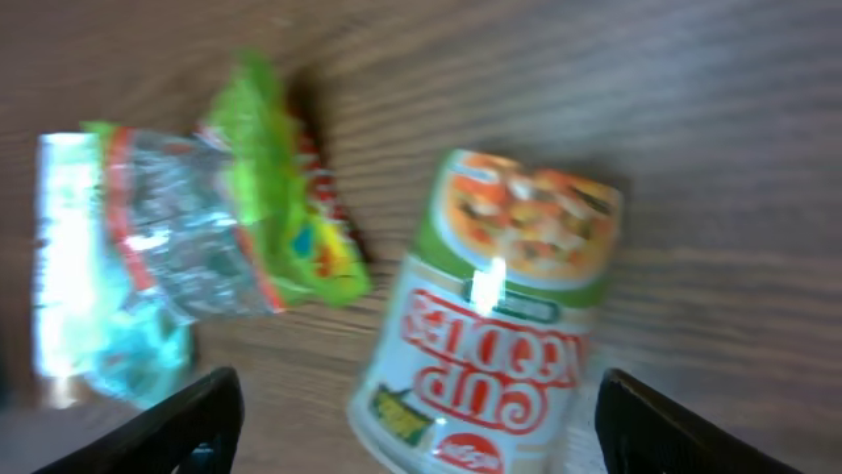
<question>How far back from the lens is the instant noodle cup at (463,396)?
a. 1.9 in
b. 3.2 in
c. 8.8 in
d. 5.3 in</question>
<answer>d.</answer>
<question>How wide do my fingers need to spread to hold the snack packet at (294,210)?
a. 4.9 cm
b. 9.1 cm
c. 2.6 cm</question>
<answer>a.</answer>
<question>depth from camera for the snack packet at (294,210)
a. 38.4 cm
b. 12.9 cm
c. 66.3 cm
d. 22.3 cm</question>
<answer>d.</answer>
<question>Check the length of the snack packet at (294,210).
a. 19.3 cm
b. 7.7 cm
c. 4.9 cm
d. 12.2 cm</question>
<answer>d.</answer>
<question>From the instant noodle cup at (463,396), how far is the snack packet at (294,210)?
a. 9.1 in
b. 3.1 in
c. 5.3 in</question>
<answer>c.</answer>
